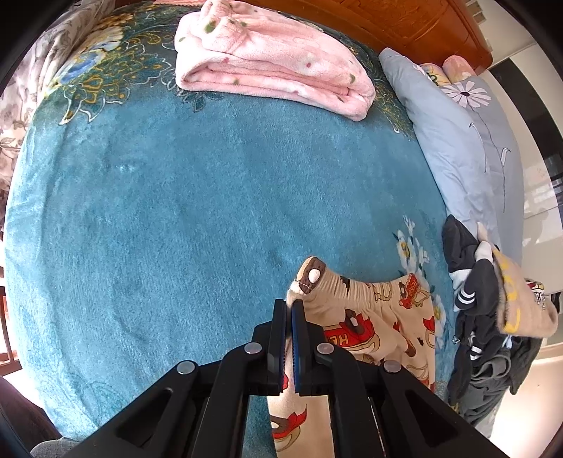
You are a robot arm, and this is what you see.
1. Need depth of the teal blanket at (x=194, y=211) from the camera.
It's about 161 mm away.
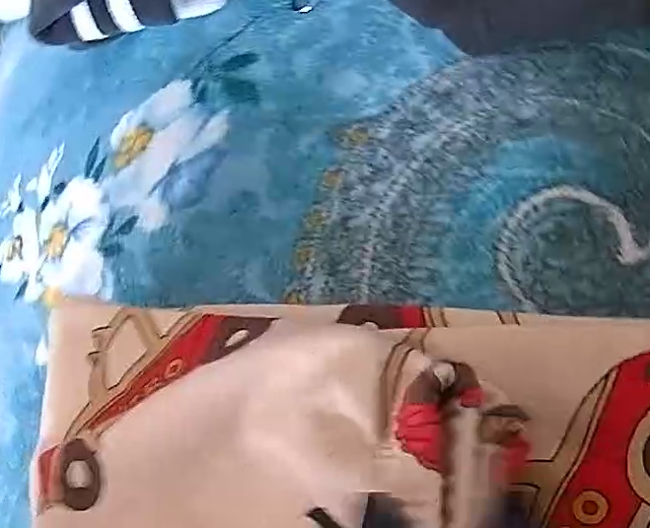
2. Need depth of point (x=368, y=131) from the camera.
It's about 201 mm away.
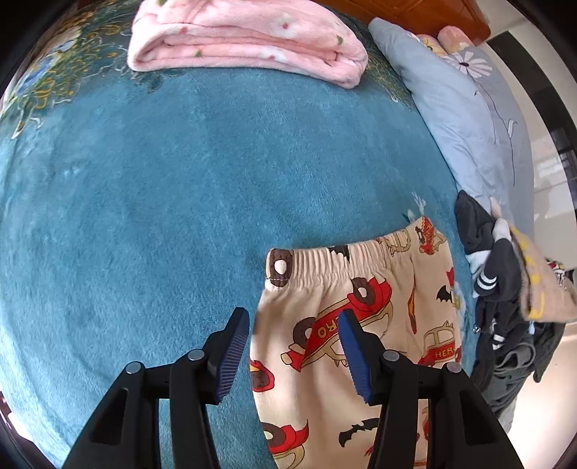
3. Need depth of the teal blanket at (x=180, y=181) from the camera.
It's about 127 mm away.
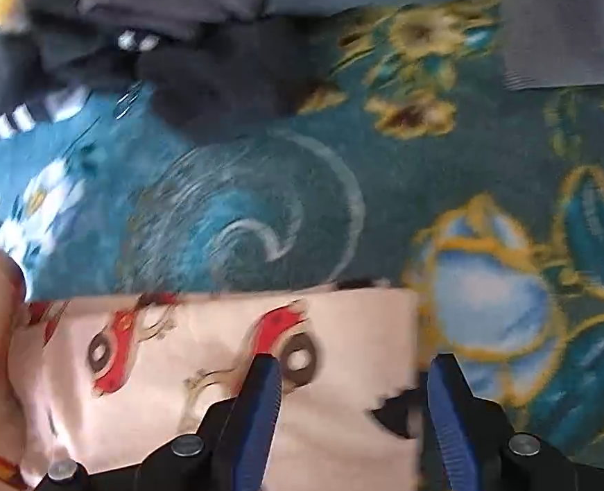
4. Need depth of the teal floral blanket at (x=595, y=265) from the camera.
It's about 144 mm away.
